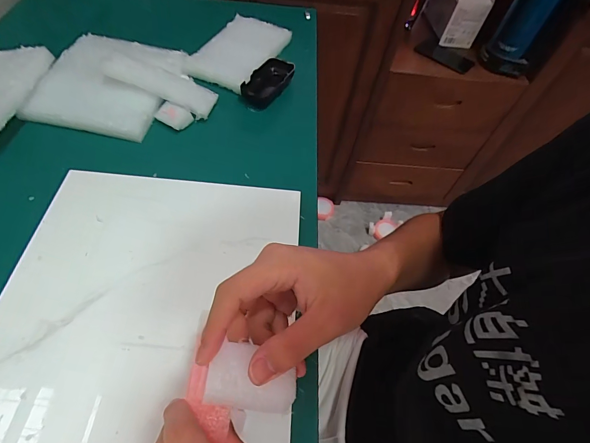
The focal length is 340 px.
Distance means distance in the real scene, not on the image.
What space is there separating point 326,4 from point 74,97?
0.632 m

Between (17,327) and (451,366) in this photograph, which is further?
(17,327)

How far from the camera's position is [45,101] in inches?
19.00

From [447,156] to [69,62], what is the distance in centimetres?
116.3

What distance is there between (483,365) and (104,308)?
33.5cm

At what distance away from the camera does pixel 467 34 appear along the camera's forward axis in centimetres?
103.2

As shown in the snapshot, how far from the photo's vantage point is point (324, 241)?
1.374 meters

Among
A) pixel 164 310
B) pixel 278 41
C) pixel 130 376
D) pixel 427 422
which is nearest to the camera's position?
pixel 130 376

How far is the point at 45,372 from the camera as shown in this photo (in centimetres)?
29.9

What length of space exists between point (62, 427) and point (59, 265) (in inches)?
6.27

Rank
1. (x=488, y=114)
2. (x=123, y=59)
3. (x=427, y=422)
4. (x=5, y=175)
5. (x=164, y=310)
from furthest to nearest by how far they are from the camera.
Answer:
1. (x=488, y=114)
2. (x=123, y=59)
3. (x=5, y=175)
4. (x=427, y=422)
5. (x=164, y=310)

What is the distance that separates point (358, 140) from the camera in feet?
3.869

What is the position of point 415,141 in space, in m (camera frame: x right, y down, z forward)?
(0.414, -0.275, 1.206)

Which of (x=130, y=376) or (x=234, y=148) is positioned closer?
(x=130, y=376)

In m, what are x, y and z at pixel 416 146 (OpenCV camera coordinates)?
(0.424, -0.263, 1.224)

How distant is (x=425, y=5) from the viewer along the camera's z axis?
1072 mm

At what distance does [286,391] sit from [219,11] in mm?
847

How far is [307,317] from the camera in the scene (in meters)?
0.210

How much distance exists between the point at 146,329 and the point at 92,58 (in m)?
0.437

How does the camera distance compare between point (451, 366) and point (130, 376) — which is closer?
point (451, 366)

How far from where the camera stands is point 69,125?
48.3 cm

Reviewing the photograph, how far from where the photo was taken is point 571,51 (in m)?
0.886

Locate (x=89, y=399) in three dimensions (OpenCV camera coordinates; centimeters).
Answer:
(-18.1, 15.6, 29.1)
